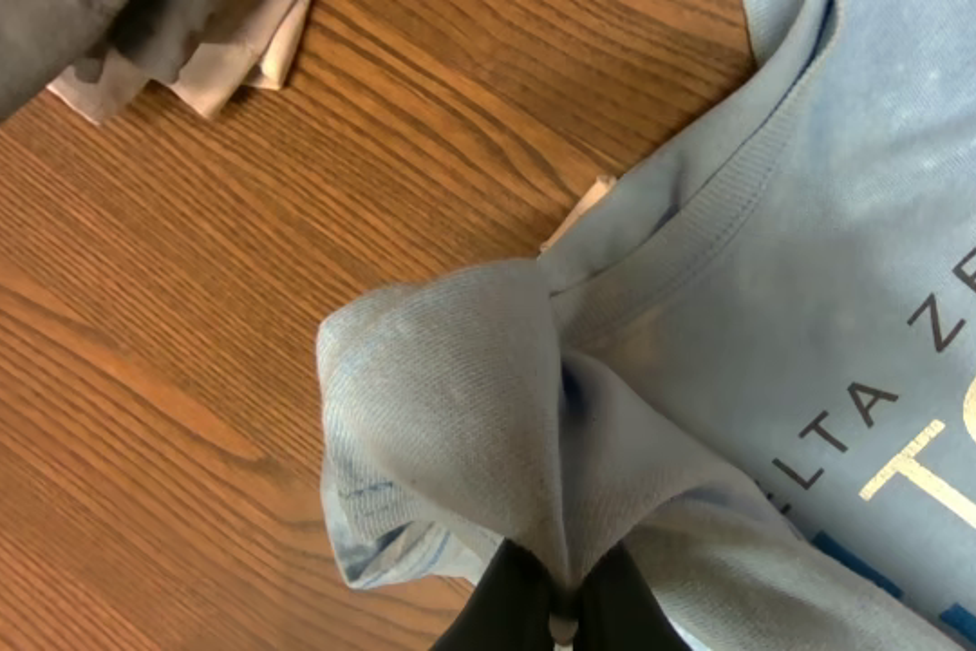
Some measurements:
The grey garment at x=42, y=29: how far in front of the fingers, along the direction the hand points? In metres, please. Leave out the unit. 0.070
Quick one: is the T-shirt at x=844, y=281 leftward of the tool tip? no
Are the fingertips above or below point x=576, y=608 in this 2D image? above
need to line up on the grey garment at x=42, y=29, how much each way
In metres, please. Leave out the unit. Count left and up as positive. [+0.113, +0.075]
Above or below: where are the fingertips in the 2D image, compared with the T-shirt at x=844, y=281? below
